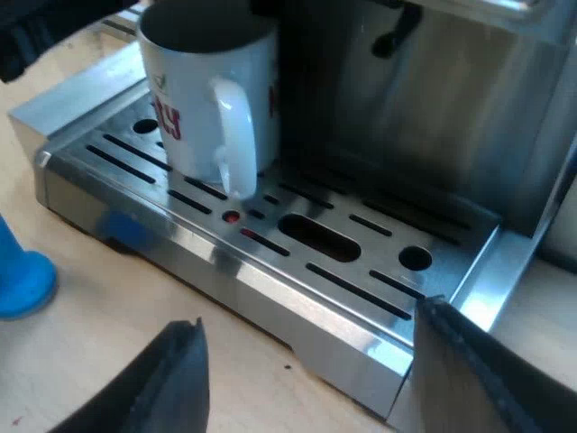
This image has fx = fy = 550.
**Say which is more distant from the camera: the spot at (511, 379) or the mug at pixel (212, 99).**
The mug at pixel (212, 99)

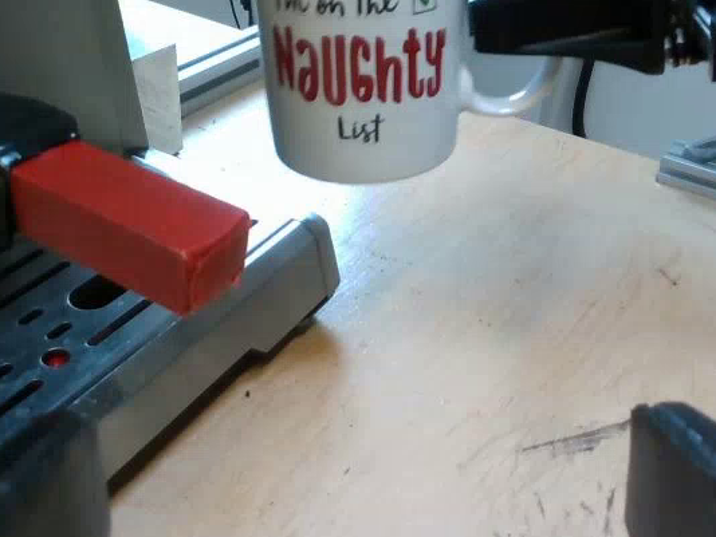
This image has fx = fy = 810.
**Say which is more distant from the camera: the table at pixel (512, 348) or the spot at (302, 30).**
The table at pixel (512, 348)

